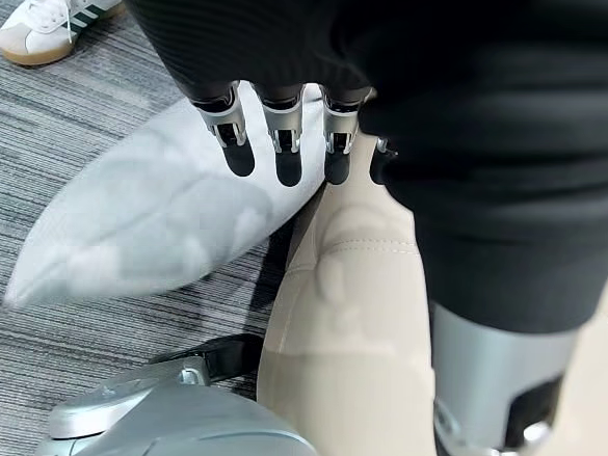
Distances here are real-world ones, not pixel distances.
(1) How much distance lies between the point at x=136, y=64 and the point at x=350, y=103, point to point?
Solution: Close to 61.9 cm.
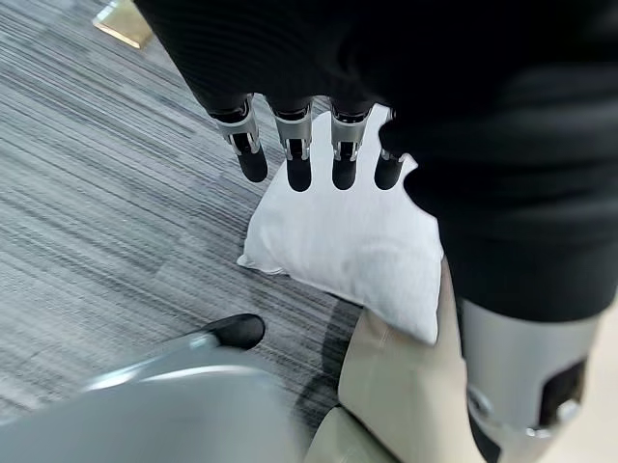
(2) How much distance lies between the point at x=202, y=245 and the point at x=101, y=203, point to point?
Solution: Close to 20.1 cm.
